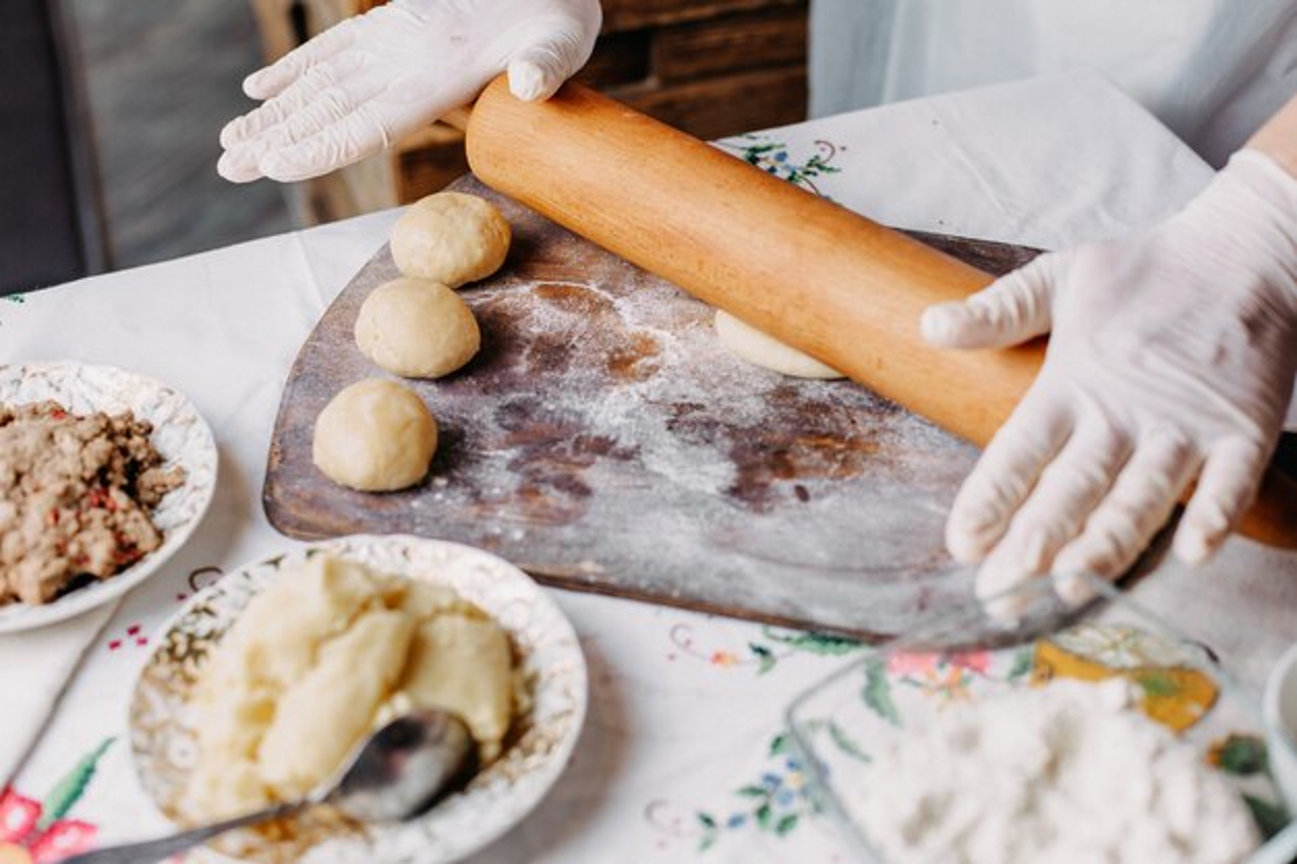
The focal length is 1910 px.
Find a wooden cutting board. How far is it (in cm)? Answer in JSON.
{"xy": [649, 452], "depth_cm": 83.7}
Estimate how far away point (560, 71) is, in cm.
96.0
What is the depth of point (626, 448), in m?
0.84
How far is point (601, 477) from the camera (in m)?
0.83
